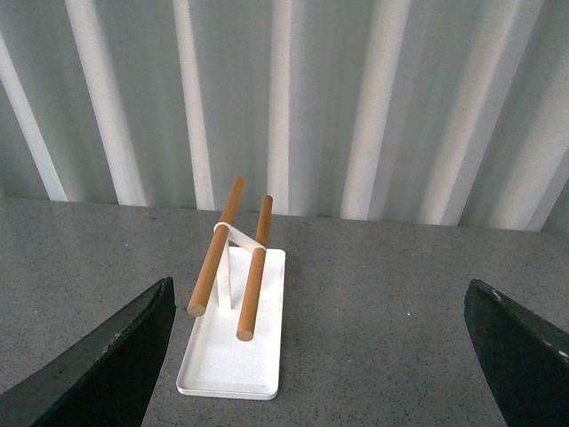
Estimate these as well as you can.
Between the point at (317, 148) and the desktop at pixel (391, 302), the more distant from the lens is the point at (317, 148).
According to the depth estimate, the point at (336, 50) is 540mm from the camera.
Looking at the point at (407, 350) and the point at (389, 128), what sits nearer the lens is the point at (407, 350).
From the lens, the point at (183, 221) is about 650mm away.
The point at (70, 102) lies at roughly 621mm from the camera.
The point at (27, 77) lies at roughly 564mm from the camera.
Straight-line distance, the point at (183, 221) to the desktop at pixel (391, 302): 385mm.
